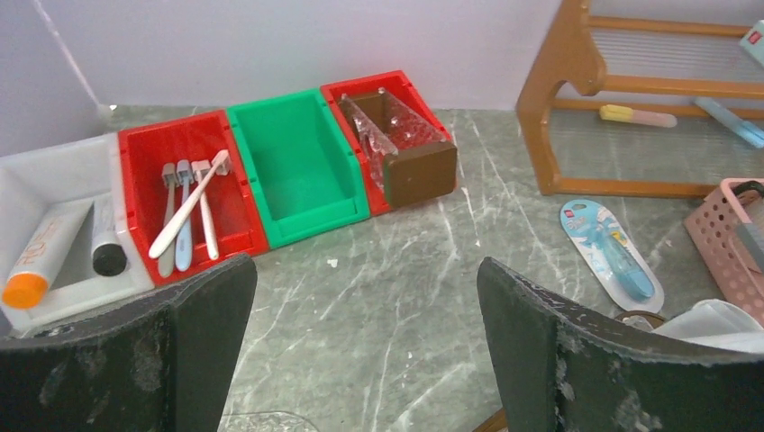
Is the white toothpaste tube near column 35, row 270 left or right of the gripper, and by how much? Estimate: 31.4 centimeters left.
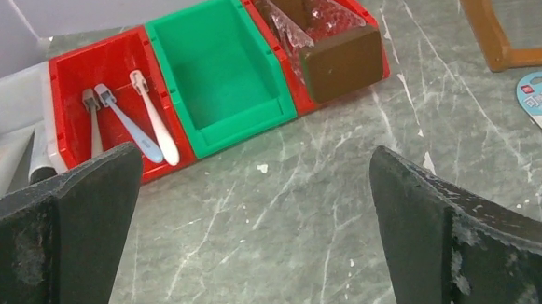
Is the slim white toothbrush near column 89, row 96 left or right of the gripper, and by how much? Estimate: 22.4 centimeters left.
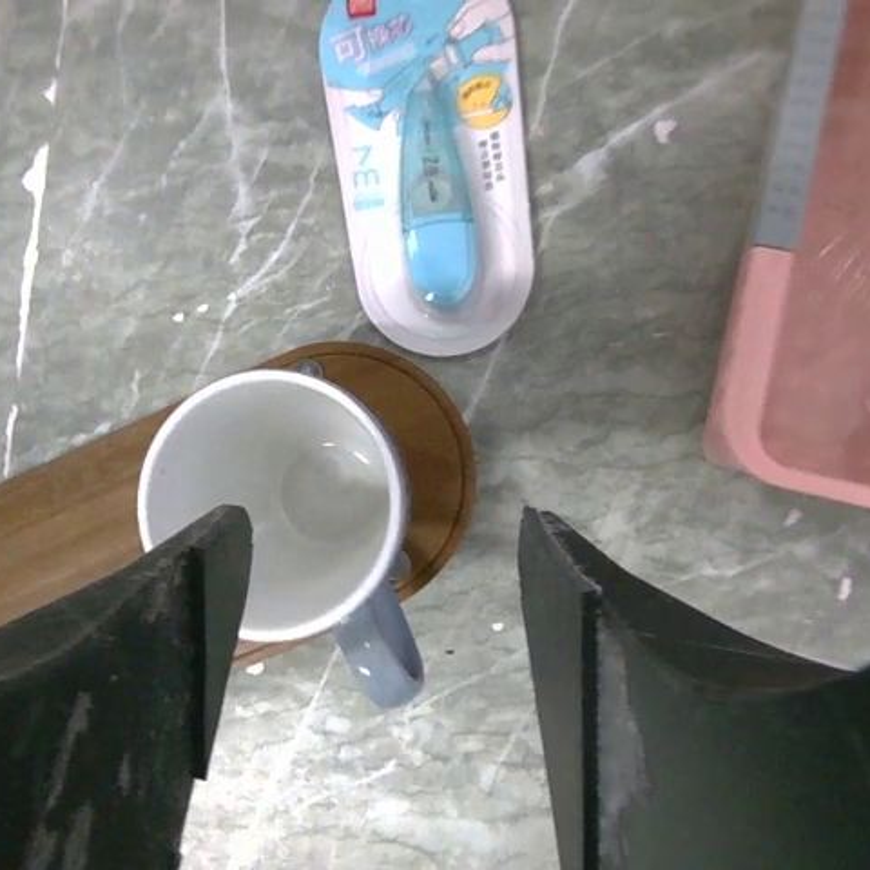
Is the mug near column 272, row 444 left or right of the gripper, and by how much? Estimate: 3.9 centimeters left.
